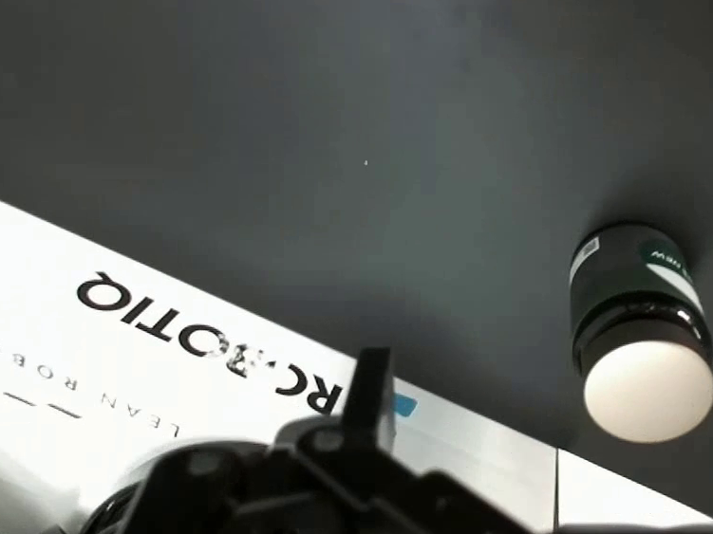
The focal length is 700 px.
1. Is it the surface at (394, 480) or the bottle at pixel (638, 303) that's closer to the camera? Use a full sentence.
Between the surface at (394, 480) and the bottle at pixel (638, 303), the one that comes first in depth is the surface at (394, 480).
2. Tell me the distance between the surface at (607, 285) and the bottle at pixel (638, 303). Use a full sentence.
Measured in 3D, the distance from the surface at (607, 285) to the bottle at pixel (638, 303) is 0.9 inches.
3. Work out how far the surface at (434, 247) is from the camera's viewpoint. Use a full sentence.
The distance between the lens and the surface at (434, 247) is 15.9 inches.
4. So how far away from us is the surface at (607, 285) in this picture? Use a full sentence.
Along the camera's viewing axis, the surface at (607, 285) is 12.4 inches out.
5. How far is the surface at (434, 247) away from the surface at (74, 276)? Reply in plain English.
Straight-line distance, the surface at (434, 247) to the surface at (74, 276): 8.3 inches.
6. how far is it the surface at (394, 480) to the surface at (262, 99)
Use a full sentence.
The segment joining the surface at (394, 480) and the surface at (262, 99) has a length of 12.6 inches.
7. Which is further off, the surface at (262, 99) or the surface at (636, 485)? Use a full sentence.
In terms of distance to the camera, between the surface at (262, 99) and the surface at (636, 485) the larger belongs to the surface at (636, 485).
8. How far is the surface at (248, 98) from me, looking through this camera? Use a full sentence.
Along the camera's viewing axis, the surface at (248, 98) is 15.4 inches out.
